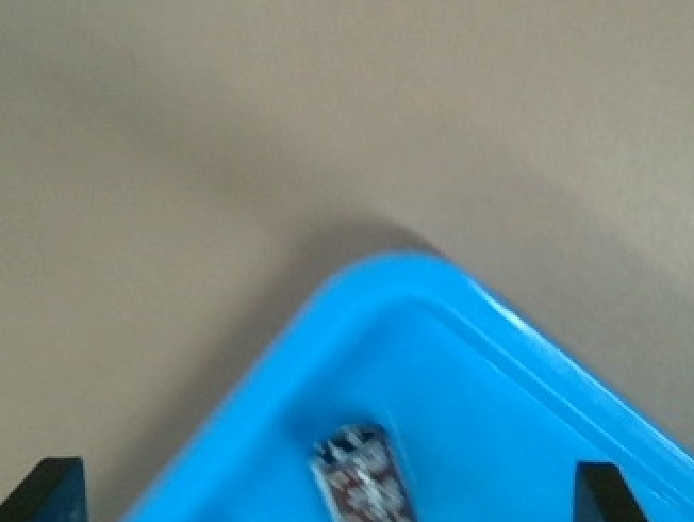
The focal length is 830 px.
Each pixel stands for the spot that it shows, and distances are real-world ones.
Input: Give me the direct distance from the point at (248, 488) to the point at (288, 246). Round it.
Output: About 10 cm.
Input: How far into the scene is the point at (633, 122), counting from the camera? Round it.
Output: About 29 cm.
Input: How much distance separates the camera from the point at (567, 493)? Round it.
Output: About 32 cm.
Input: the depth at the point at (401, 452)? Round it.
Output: About 32 cm.
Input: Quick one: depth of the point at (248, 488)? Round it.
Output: About 32 cm.
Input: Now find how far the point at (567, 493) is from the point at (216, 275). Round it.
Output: About 16 cm.
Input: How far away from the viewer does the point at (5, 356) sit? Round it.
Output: About 32 cm.
